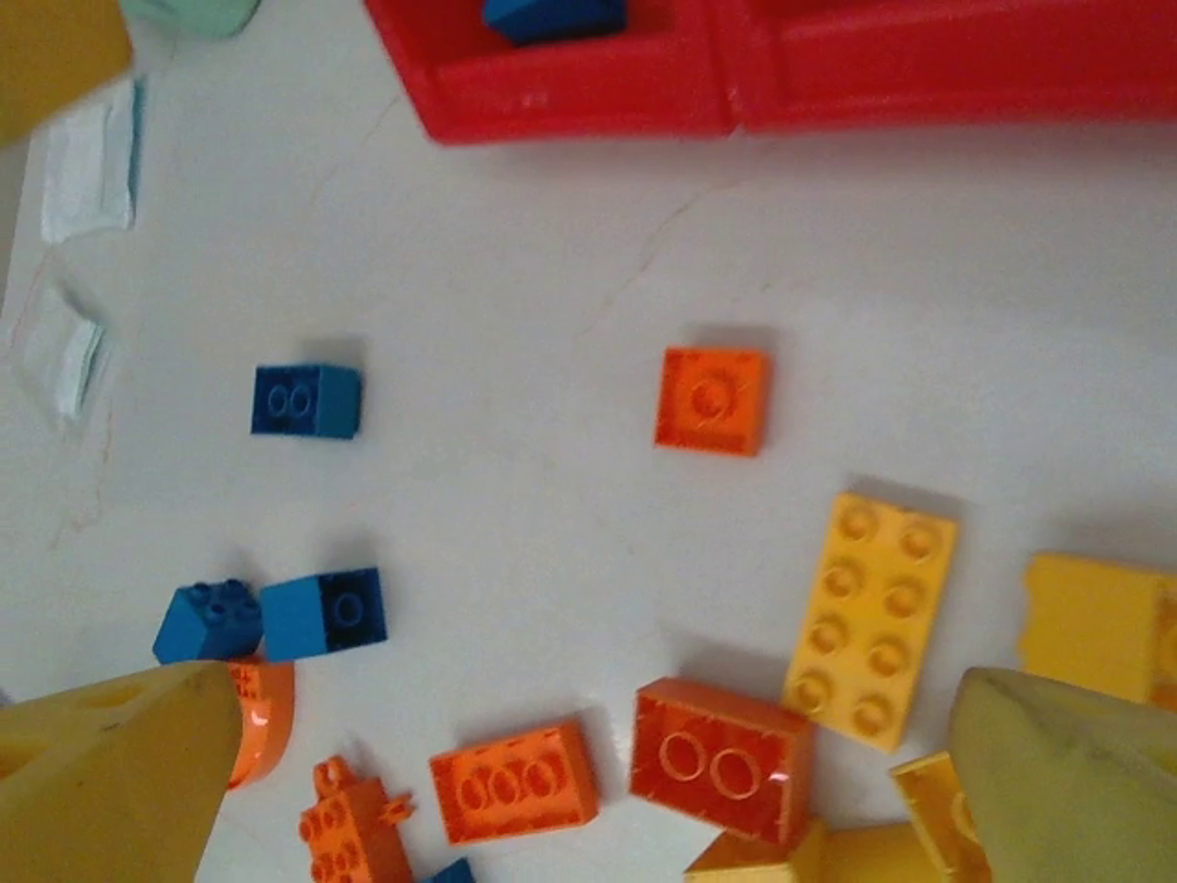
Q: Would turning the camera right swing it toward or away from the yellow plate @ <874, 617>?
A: Toward
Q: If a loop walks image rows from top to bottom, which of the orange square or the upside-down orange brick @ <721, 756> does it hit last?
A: The upside-down orange brick
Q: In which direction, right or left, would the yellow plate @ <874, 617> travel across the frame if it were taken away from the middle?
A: Right
